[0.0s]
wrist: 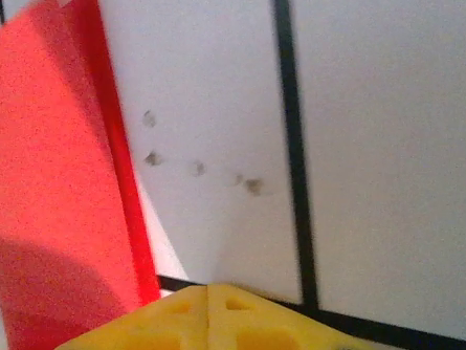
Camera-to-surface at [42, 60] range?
4.5 in
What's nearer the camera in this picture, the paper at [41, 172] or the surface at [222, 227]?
the surface at [222, 227]
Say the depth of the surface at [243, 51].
3.1 in
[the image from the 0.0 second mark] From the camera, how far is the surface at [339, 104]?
2.8 in
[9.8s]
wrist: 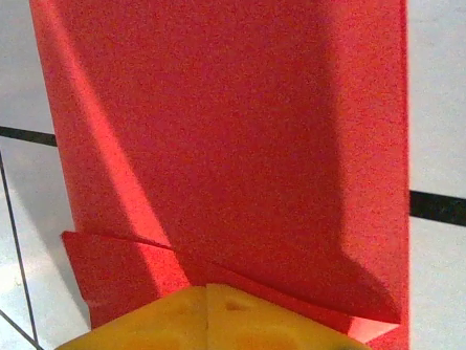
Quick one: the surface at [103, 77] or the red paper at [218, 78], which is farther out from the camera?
the surface at [103, 77]
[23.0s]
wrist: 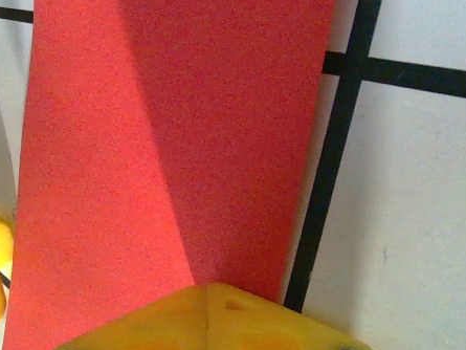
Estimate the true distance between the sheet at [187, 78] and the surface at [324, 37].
1.3 in
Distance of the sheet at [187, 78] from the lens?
3.6 in
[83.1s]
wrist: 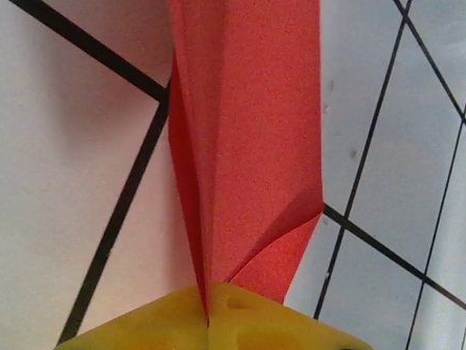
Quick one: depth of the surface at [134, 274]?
4.0 in
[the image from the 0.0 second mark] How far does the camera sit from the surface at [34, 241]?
5.4 in
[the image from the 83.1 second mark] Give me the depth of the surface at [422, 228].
9.2 in
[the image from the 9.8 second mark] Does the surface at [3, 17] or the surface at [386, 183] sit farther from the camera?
the surface at [3, 17]
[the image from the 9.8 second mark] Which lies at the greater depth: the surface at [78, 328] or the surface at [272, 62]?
the surface at [78, 328]
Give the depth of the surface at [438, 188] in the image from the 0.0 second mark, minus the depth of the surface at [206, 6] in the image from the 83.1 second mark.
-1.6 in
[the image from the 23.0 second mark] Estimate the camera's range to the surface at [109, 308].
4.7 in
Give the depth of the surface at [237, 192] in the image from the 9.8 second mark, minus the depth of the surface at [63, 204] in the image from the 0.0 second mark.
-1.6 in
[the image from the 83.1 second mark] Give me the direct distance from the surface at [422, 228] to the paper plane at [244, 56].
6.4 in
